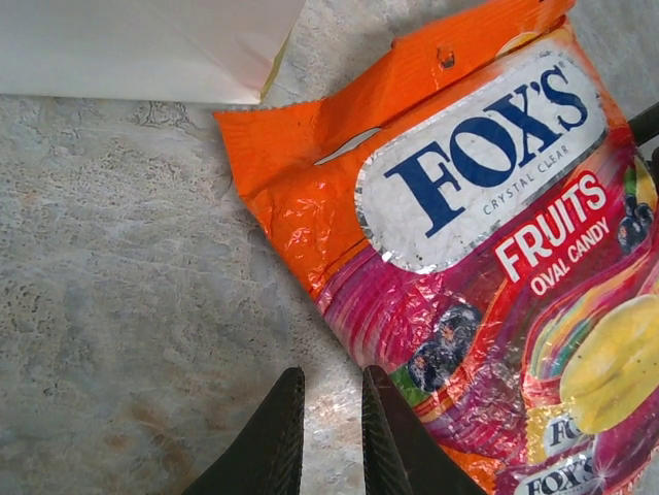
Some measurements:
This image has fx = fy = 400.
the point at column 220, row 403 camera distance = 10.0 centimetres
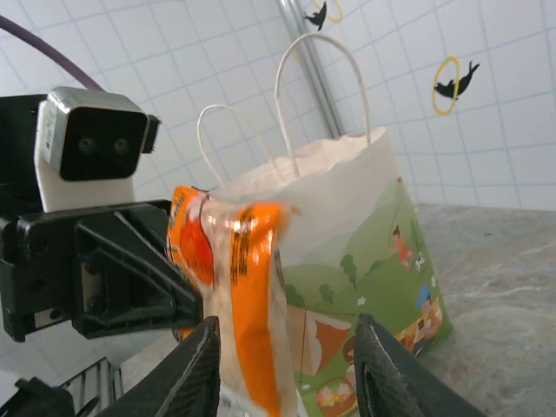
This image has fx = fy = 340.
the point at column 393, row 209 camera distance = 33.5 centimetres
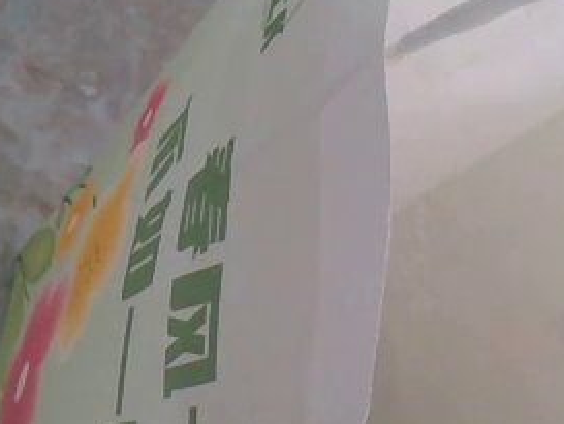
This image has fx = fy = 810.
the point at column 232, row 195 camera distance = 12.8 centimetres
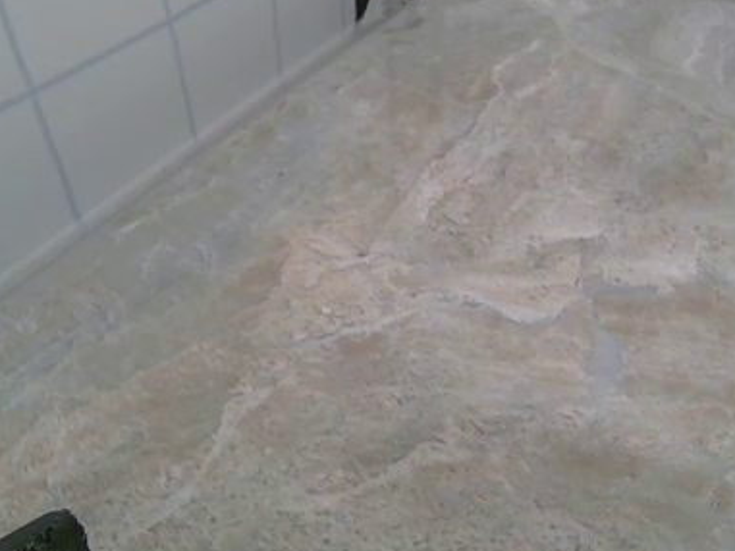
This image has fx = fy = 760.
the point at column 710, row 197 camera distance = 27.8 centimetres
